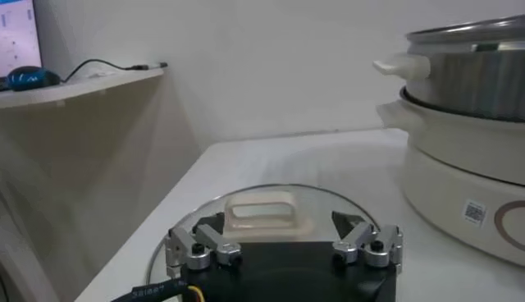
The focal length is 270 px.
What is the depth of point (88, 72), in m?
0.665
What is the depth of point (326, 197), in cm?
40.7
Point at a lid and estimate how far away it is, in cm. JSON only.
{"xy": [267, 213], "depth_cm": 31.3}
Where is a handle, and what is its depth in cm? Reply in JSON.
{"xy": [408, 66], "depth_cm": 28.1}
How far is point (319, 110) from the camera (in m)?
0.669
